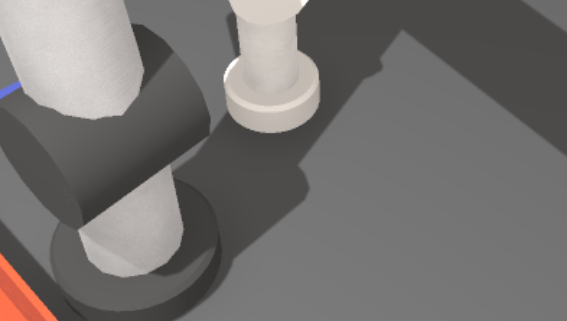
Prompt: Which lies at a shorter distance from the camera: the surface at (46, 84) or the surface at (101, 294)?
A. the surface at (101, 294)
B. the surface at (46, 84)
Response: B. the surface at (46, 84)

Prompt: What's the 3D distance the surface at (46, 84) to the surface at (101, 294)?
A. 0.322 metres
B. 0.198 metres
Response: B. 0.198 metres

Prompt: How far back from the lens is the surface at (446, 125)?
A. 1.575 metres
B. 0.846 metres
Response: B. 0.846 metres

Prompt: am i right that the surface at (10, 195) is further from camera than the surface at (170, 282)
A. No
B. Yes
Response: B. Yes

